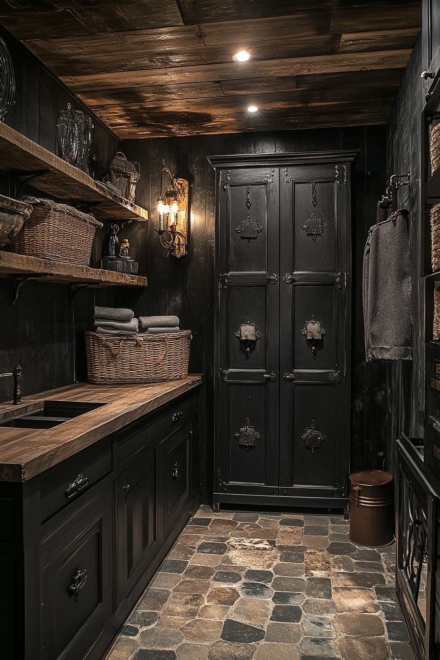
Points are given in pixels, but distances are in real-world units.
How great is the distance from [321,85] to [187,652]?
2950 millimetres

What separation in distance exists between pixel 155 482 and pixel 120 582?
61cm

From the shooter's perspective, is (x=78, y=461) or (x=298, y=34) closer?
(x=78, y=461)

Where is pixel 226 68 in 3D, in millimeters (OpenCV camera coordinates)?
(33, -1404, 2891)

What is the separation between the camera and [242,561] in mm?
2994

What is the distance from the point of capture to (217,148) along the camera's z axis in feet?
13.0

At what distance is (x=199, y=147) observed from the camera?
13.1 feet

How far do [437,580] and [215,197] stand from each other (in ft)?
9.39

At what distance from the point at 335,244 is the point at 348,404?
1.09 m

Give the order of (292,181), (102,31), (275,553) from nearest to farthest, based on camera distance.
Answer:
1. (102,31)
2. (275,553)
3. (292,181)

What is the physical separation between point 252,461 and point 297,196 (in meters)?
1.85

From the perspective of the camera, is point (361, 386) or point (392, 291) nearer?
point (392, 291)

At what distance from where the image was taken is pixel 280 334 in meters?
3.68

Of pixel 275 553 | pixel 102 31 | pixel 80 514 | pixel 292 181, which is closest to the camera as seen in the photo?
pixel 80 514

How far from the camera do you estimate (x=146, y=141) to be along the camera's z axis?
4.05 m

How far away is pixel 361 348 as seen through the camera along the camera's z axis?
3.76 m

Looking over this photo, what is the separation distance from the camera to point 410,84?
108 inches

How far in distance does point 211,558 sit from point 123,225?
90.0 inches

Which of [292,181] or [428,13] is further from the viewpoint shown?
[292,181]

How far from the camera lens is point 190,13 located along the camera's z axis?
7.64ft

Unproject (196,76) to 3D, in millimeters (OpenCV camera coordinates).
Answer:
(-132, -1408, 2984)

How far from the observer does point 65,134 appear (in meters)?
2.76

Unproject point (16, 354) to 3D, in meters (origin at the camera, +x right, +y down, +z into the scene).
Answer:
(-1.02, 0.12, 2.69)
